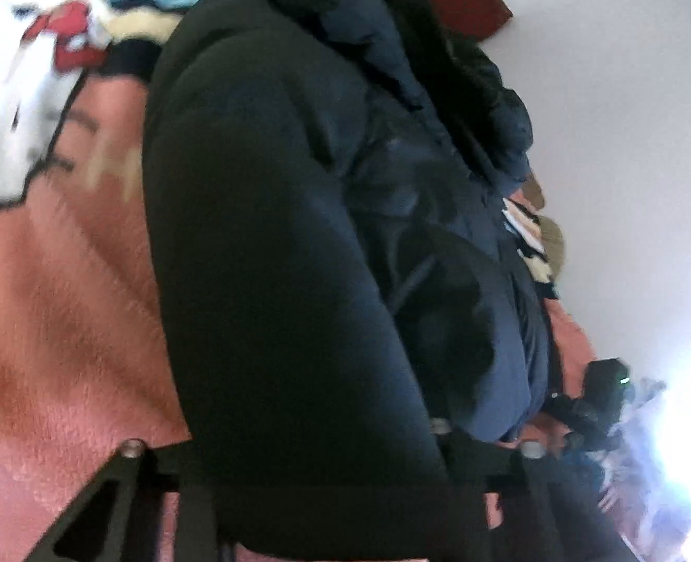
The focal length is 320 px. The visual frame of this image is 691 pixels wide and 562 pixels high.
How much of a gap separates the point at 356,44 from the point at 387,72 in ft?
0.123

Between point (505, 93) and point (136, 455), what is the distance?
1.226 feet

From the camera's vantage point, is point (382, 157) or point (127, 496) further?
point (382, 157)

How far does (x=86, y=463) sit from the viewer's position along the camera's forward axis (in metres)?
0.065

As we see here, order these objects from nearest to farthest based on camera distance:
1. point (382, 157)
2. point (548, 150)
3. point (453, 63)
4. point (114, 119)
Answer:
point (114, 119)
point (382, 157)
point (453, 63)
point (548, 150)

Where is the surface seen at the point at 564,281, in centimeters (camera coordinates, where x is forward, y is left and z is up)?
(93.2, -76.8, 0.0)

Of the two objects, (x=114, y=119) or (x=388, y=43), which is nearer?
(x=114, y=119)

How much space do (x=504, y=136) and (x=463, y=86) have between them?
0.063m

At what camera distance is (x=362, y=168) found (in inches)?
6.12

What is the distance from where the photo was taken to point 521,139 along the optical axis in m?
0.269

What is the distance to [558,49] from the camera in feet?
3.362

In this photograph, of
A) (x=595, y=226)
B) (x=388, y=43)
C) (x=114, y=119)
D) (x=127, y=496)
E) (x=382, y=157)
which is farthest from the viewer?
(x=595, y=226)

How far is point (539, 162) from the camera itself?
1.083 metres

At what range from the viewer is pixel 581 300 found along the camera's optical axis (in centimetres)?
87.0

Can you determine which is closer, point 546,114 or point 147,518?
point 147,518

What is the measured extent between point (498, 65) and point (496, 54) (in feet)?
0.350

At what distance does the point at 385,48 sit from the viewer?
0.213m

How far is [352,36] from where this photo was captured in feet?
0.646

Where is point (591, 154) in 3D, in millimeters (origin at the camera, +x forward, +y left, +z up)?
(906, -968, 493)

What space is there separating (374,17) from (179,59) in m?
0.176

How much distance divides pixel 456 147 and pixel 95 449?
36.2 centimetres

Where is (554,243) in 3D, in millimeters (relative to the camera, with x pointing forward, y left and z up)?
(968, -752, 135)

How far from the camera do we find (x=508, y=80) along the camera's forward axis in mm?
1251
